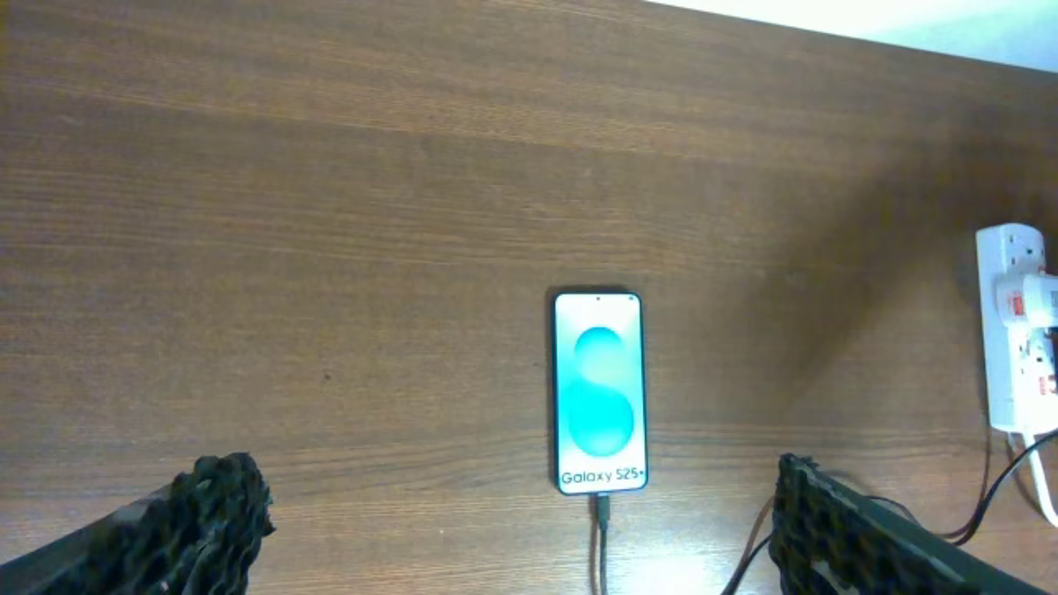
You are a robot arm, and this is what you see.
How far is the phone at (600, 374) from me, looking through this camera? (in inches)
approximately 17 inches
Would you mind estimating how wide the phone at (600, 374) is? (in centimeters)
approximately 8 centimeters
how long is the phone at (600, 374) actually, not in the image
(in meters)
approximately 0.16 meters
